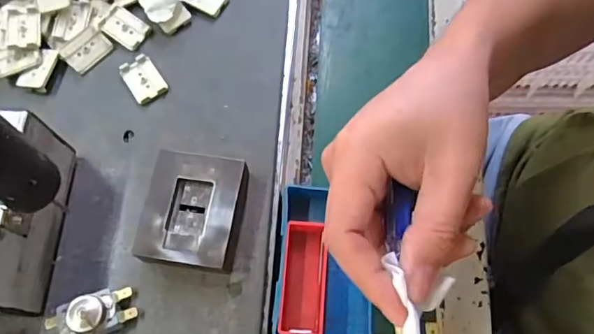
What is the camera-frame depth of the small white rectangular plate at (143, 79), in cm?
44.0
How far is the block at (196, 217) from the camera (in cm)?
38.6
